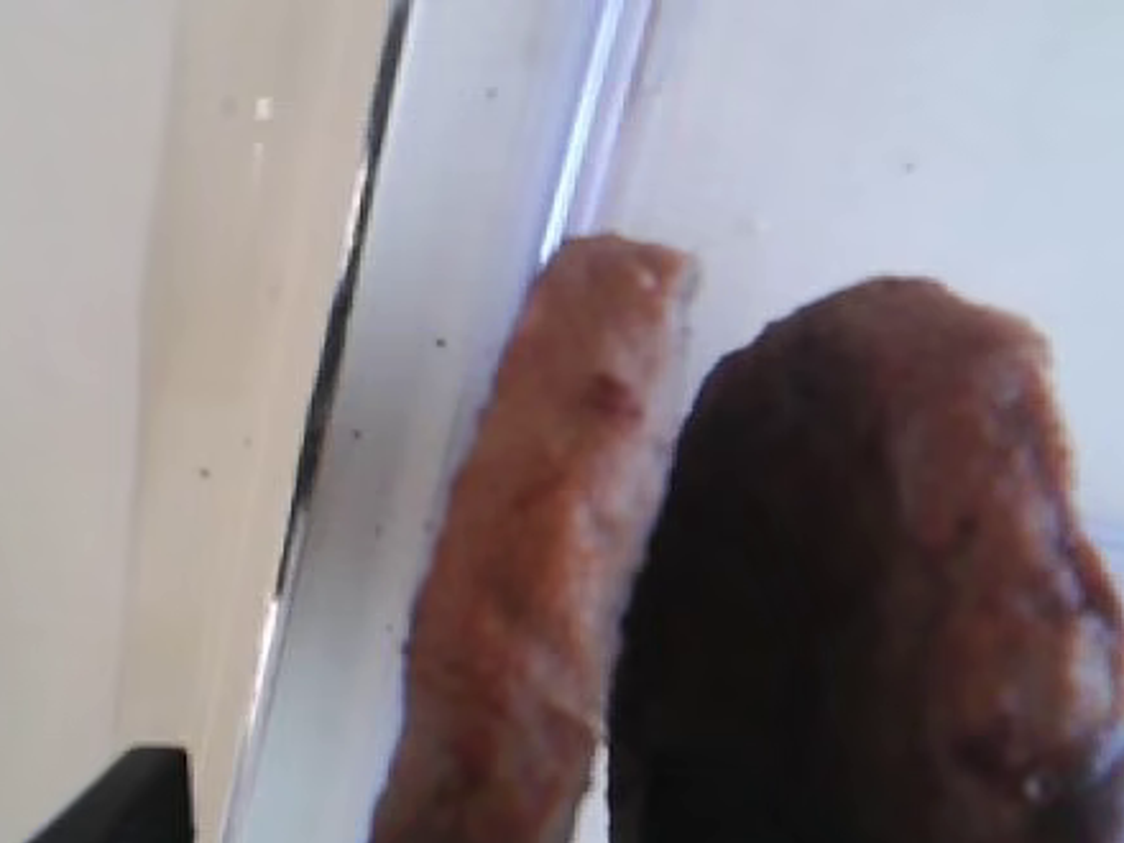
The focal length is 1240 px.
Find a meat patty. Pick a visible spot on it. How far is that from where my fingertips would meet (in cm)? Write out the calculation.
Where the fingertips would meet: at (419, 829), depth: about 12.2 cm
Meat patty: at (555, 496), depth: about 9.5 cm
Forward = object depth - fingertip depth = 9.5 - 12.2 = -2.7 cm
Right of the fingertips: about 1.0 cm
Down from the fingertips: about -3.1 cm
Distance = sqrt(forward^2 + right^2 + down^2) = sqrt((-2.7)^2 + 1.0^2 + (-3.1)^2) = 4.2 cm
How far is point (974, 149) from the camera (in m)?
0.16
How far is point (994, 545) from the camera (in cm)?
9.0
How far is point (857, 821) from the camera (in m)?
0.09
